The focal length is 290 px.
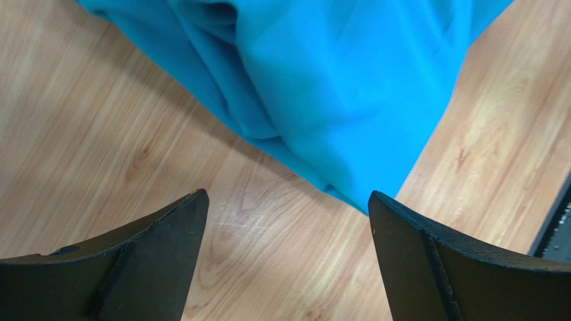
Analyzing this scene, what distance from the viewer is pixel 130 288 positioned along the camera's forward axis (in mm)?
78

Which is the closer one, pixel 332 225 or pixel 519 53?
pixel 332 225

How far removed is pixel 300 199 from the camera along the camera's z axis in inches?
8.07

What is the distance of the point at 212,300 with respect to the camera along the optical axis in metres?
0.191

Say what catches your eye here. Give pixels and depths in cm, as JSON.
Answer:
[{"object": "teal t-shirt", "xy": [321, 80], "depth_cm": 13.1}]

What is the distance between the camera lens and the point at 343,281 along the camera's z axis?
239 mm

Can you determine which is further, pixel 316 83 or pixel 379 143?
pixel 379 143

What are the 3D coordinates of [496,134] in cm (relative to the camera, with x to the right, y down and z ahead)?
(20.7, -2.9, 28.7)

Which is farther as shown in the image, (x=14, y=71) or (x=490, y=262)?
(x=14, y=71)

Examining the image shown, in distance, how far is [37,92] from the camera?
0.433 feet

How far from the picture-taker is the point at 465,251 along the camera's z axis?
7.5cm

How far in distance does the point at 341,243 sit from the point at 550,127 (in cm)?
29.5

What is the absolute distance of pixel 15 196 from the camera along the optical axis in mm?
136

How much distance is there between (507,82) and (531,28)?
0.057 metres

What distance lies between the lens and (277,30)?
117 millimetres

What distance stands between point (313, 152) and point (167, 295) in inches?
3.59

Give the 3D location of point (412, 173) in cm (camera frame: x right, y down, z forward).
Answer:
(10.6, 0.8, 24.8)
